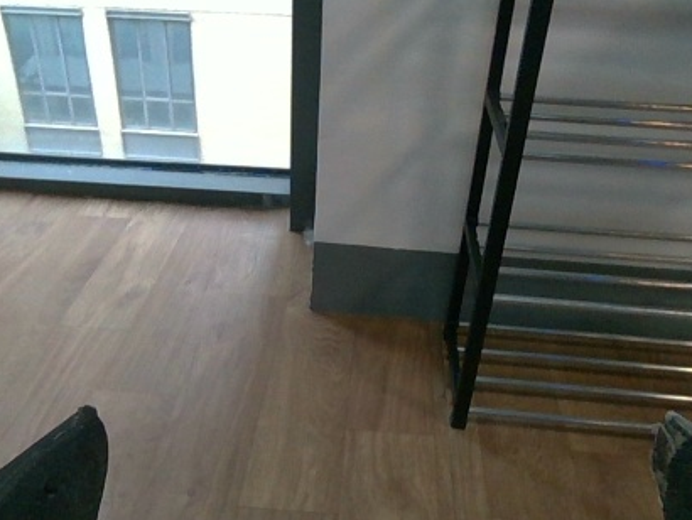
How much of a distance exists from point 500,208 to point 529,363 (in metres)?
0.355

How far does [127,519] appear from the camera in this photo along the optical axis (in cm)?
66.2

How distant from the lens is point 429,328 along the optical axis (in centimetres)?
96.1

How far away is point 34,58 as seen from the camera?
1.429 m

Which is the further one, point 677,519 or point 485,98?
point 485,98

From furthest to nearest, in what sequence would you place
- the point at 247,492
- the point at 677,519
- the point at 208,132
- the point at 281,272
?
the point at 208,132, the point at 281,272, the point at 247,492, the point at 677,519

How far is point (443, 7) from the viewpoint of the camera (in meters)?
0.735

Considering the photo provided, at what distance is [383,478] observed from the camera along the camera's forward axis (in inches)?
28.43

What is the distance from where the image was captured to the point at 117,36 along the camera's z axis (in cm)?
140.0

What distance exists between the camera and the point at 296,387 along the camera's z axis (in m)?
0.841

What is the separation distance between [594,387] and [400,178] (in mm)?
355

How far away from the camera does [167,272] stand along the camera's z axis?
1.076 meters

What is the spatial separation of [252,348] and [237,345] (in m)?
0.023

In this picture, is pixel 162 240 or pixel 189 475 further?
pixel 162 240

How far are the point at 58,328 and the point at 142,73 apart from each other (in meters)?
0.704

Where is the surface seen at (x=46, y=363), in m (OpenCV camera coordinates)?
(-0.395, 0.137, 0.864)

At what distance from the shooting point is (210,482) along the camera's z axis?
709mm

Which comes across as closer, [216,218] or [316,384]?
[316,384]

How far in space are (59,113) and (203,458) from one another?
41.20 inches

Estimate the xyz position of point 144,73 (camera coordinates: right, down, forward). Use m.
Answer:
(-0.431, -0.397, 1.435)

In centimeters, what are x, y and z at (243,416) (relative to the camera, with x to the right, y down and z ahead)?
(-12.3, 18.7, 79.6)

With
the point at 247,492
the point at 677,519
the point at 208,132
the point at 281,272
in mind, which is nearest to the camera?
the point at 677,519

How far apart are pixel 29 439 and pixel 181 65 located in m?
0.916
